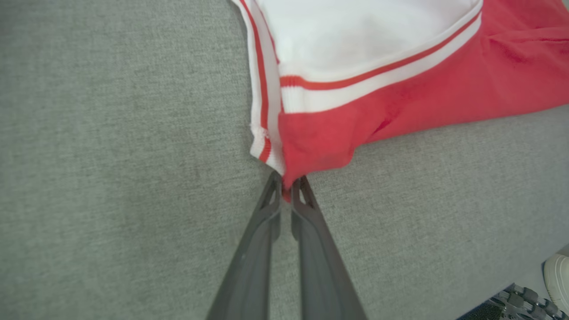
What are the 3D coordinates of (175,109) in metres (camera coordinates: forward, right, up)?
(0.100, -0.051, 0.021)

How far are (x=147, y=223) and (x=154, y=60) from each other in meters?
0.076

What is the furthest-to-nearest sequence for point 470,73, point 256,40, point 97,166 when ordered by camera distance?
point 470,73
point 256,40
point 97,166

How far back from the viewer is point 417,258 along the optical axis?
0.121m

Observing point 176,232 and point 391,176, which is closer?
point 176,232

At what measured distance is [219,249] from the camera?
0.312 feet

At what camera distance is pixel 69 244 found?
0.083m

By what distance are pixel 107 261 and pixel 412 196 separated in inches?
5.92

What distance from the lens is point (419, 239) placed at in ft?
0.398

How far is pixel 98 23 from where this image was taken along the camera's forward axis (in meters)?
0.103

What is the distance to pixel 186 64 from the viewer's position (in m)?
0.106

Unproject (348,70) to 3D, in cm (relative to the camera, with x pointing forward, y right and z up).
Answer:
(11.6, 3.5, 4.4)

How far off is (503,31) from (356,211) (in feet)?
0.655

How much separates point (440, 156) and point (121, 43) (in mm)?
185

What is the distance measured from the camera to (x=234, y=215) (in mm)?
98

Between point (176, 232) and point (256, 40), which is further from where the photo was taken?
point (256, 40)

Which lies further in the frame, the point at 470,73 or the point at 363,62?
the point at 470,73

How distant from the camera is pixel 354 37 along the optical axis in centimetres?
11.9

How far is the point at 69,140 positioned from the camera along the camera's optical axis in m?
0.089

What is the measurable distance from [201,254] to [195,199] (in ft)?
0.078

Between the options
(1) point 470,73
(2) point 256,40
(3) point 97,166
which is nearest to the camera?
(3) point 97,166

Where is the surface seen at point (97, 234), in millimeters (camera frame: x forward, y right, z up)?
(86, -77, -33)

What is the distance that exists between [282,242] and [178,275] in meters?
0.047
